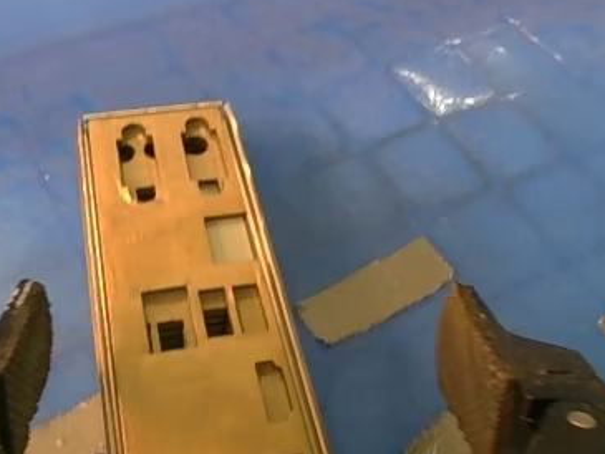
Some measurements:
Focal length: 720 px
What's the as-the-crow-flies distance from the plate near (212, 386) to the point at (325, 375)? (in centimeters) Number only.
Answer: 3.8
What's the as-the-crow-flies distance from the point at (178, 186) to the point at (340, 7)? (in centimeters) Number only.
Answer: 13.3
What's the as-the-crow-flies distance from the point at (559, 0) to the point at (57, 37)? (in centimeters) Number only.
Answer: 19.9
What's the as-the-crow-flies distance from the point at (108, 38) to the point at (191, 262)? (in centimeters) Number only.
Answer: 13.1
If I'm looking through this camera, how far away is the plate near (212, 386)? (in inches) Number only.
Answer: 6.1
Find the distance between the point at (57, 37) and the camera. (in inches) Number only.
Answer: 10.7
